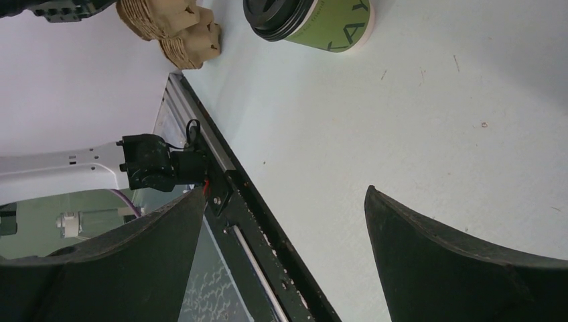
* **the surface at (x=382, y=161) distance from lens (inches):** 11.5
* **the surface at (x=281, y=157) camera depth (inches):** 16.0
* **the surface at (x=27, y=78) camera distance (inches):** 22.9
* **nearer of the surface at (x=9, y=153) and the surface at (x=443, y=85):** surface at (x=443, y=85)
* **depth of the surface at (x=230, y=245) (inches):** 19.5
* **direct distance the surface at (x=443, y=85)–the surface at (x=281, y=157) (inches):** 8.7
